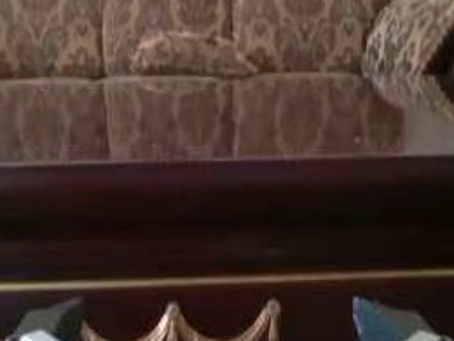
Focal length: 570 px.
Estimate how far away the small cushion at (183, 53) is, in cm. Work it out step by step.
True span ≈ 36.4 cm
Edges: (137, 52), (242, 56)
Span in the image = √((242 − 137)² + (56 − 52)²) = 105 px
Depth = focal length × true span / span in the image = 570 × 36.4 / 105 = 197.6 cm
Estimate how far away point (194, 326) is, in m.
0.654
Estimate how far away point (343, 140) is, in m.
0.687
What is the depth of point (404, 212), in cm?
62.4
